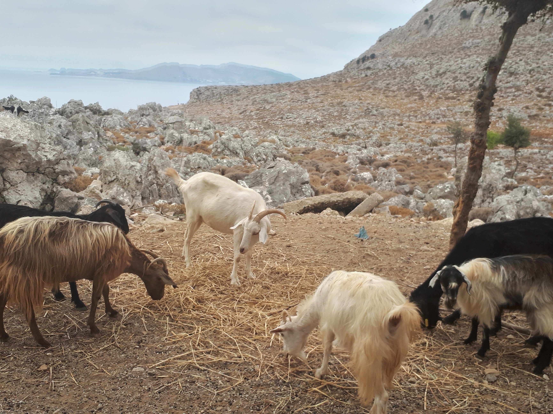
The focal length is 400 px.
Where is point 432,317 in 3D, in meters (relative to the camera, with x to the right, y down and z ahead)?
(1.79, 1.27, 4.71)

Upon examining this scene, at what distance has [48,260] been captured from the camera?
4.24m

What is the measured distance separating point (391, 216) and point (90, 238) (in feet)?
27.6

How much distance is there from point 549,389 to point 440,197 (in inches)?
619

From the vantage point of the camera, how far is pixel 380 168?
95.6ft

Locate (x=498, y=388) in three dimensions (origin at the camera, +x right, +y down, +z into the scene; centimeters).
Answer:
(211, 174, 394)

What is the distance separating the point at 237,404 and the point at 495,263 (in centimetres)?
300

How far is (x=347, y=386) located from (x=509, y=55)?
233ft

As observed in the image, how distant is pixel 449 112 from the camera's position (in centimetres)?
5085

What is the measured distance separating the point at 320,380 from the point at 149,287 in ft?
8.11

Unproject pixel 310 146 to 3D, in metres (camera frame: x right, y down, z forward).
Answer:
(3.30, -5.85, 39.07)

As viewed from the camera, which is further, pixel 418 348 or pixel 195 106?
pixel 195 106

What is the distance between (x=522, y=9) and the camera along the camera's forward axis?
6176 millimetres

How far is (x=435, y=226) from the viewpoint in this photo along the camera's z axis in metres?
9.77

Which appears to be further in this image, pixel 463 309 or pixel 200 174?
pixel 200 174

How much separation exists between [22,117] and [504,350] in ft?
37.3

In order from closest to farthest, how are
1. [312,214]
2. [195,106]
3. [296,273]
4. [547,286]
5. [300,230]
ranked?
[547,286], [296,273], [300,230], [312,214], [195,106]

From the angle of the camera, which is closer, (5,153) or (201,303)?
(201,303)

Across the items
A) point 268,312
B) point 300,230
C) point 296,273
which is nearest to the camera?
point 268,312

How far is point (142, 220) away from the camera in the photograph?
9745mm

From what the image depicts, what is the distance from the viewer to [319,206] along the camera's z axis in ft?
38.4

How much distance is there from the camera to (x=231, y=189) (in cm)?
658

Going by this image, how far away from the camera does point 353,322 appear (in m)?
3.48
